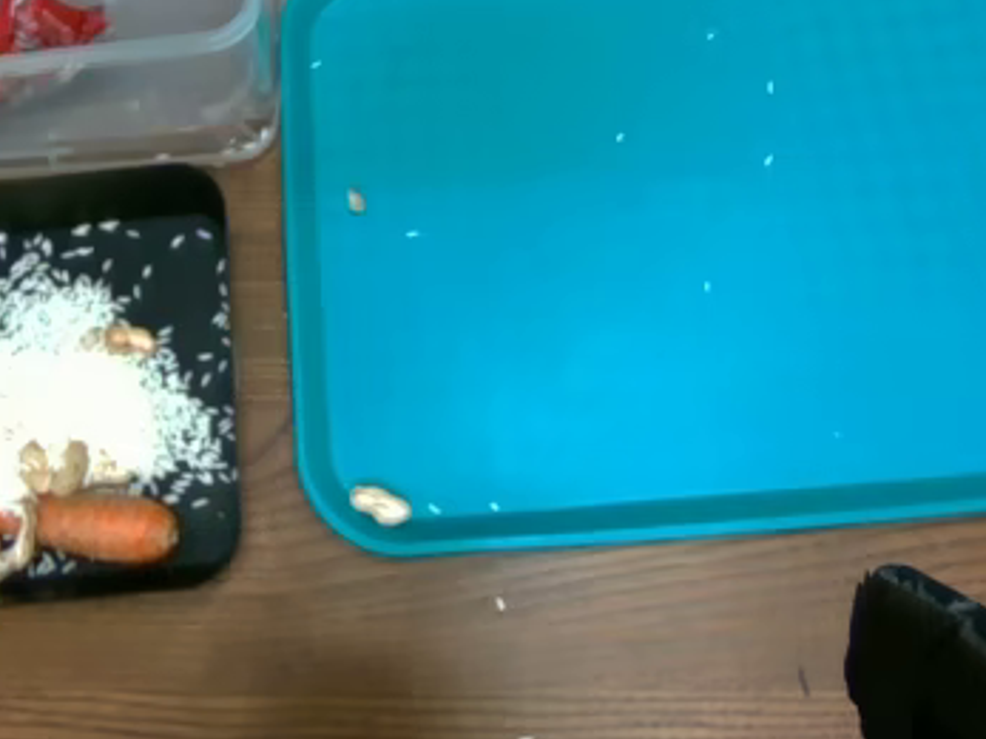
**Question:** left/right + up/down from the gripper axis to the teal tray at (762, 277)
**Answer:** right: 162 millimeters, down: 119 millimeters

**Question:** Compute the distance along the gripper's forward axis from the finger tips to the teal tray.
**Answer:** ~318 millimeters

